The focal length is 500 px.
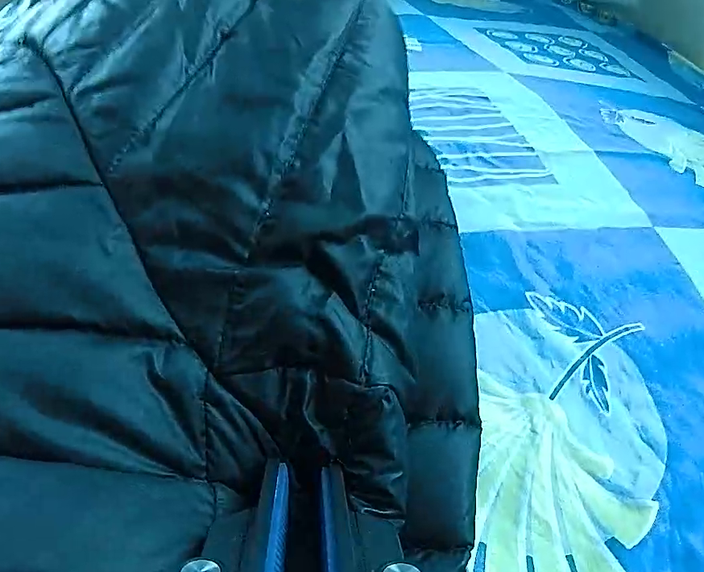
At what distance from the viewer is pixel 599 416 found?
0.170m

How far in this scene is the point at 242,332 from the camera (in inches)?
4.48

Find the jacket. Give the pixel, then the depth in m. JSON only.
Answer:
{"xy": [114, 225], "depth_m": 0.118}

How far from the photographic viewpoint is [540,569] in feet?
0.425

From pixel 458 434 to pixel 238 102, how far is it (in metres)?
0.106

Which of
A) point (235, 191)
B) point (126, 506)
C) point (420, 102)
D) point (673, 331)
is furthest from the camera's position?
point (420, 102)

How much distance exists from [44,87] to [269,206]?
0.096 m

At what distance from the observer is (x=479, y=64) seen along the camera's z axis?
425mm

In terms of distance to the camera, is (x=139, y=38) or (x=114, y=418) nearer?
(x=114, y=418)

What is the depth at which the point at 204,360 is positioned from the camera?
0.113 metres

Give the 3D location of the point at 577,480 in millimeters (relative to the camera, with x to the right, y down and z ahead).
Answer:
(81, 65, 152)

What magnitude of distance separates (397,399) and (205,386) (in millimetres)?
45

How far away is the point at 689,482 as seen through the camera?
0.145 metres

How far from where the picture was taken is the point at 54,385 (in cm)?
9.8

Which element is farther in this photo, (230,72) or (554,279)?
(554,279)

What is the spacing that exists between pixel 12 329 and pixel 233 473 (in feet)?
0.218

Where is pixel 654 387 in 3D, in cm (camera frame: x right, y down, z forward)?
(12.7, 3.7, 17.7)

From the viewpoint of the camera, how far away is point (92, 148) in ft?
0.412
